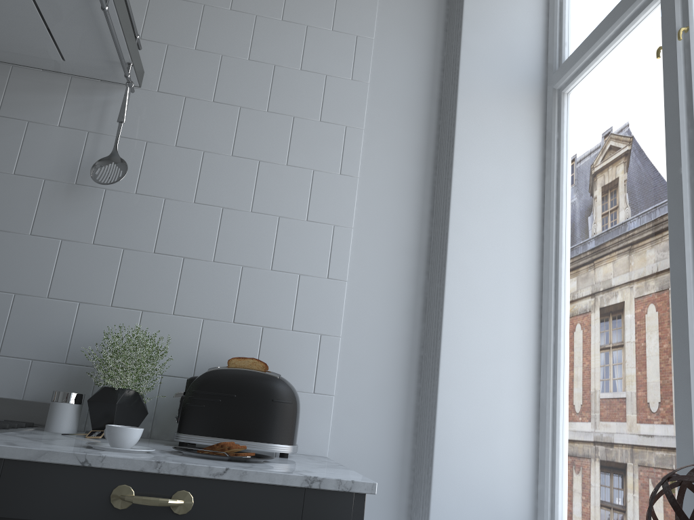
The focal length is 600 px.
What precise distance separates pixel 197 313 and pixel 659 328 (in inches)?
45.7

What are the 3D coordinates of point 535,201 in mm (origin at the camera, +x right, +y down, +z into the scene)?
(581, -181, 1858)

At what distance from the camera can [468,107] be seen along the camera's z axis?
1.90 metres

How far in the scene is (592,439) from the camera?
1.49m

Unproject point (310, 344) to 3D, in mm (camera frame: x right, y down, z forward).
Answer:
(-106, 241, 1718)

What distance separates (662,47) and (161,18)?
1427 millimetres

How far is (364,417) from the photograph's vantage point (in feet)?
5.57

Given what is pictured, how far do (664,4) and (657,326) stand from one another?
2.46 ft

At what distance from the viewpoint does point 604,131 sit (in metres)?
1.65

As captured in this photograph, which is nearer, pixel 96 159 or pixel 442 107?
pixel 96 159

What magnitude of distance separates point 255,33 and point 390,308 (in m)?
0.98

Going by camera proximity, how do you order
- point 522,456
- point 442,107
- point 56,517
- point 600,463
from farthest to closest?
point 442,107 > point 522,456 > point 600,463 > point 56,517

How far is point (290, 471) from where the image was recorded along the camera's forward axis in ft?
3.55

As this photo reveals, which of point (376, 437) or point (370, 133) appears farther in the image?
point (370, 133)

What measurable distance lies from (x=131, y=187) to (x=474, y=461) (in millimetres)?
1234

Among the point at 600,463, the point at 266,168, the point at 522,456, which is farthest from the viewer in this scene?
the point at 266,168

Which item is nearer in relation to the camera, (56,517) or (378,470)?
(56,517)

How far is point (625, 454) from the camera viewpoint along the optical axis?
1356 mm

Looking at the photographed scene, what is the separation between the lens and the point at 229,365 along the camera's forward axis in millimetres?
1500

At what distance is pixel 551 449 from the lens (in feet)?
5.34

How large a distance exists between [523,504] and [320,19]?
5.26 ft

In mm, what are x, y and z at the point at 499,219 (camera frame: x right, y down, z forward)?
(461, -122, 1822)

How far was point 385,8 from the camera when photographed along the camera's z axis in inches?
80.4
